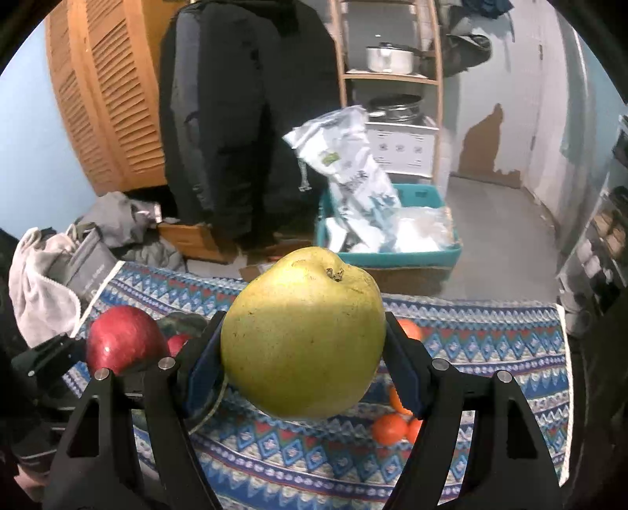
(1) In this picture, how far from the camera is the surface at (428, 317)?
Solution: In camera coordinates, the surface at (428, 317) has a depth of 35.6 cm.
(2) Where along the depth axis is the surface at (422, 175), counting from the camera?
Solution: The range from the camera to the surface at (422, 175) is 66.2 cm.
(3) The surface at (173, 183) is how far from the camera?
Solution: From the viewpoint of this photo, the surface at (173, 183) is 65.1 cm away.
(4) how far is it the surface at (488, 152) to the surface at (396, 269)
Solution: distance from the surface at (488, 152) to the surface at (396, 269) is roughly 138.0 cm
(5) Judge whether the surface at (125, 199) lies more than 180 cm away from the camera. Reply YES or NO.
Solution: NO
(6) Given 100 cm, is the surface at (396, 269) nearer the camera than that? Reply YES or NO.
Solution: YES
